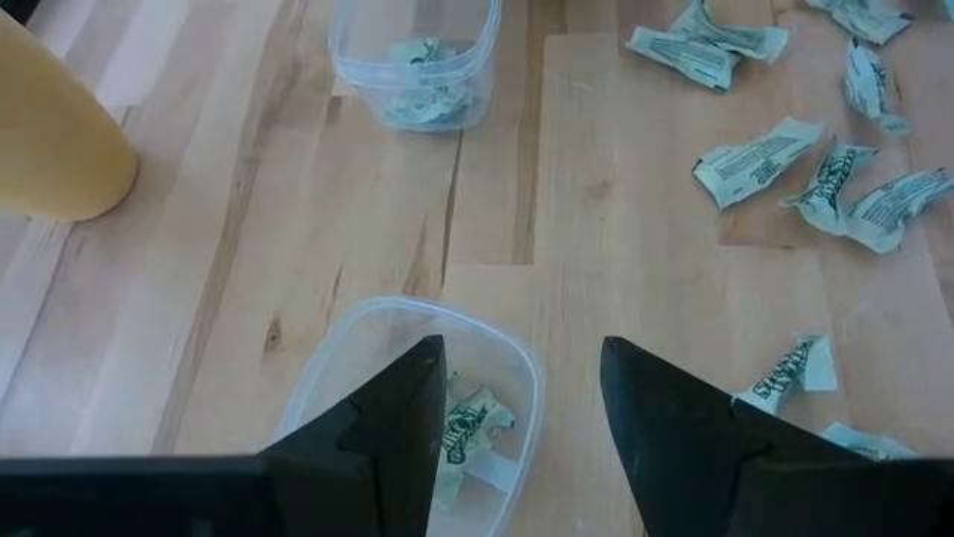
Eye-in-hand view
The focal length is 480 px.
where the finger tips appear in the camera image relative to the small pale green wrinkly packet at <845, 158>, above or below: Below.
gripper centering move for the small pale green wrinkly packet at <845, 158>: 6 inches right and 1 inch up.
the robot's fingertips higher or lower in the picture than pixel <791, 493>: Higher.
